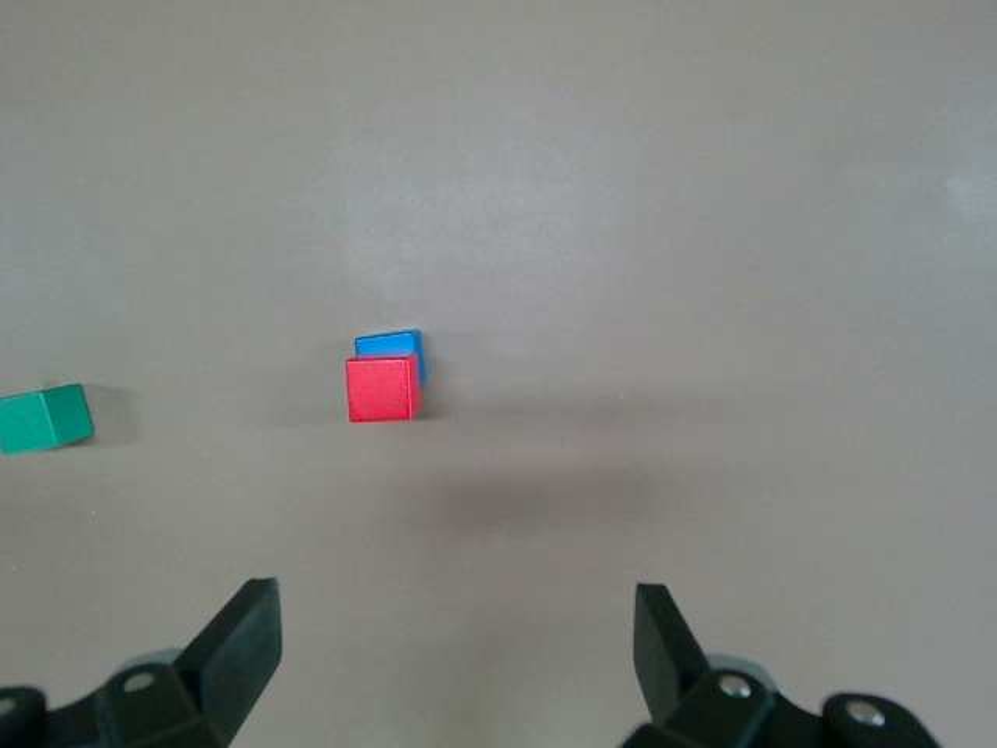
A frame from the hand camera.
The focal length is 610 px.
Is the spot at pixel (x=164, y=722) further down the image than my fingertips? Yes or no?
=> yes
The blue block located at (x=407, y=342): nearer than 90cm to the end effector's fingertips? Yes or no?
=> yes
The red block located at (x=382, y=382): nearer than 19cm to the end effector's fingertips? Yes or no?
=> no
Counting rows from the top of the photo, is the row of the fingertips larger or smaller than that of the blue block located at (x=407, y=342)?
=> larger
